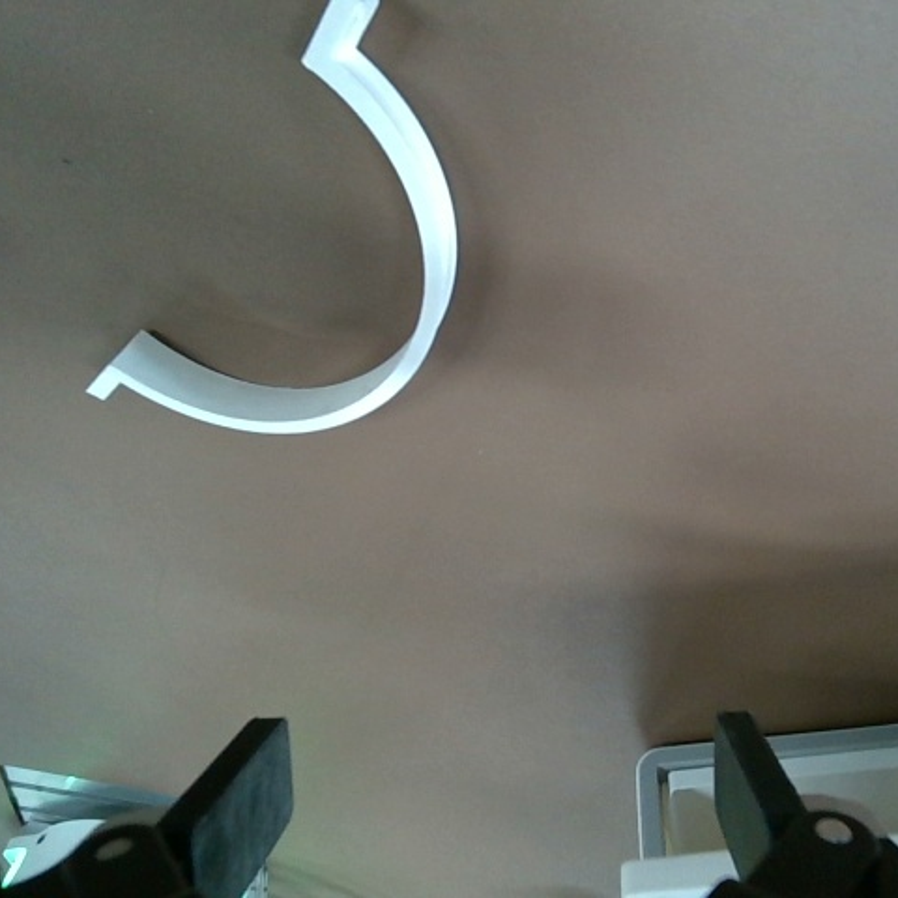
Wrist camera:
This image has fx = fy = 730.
**How far must the end effector move forward until its tips are level with the white curved strip at (438, 244)? A rough figure will do. Say it as you would aloud.**
Eleven centimetres

**I need to point straight at the white curved strip at (438, 244). How much left/right, how much up/down? A rough figure will do. Say it as you would aloud.**
Left: three centimetres, up: thirteen centimetres

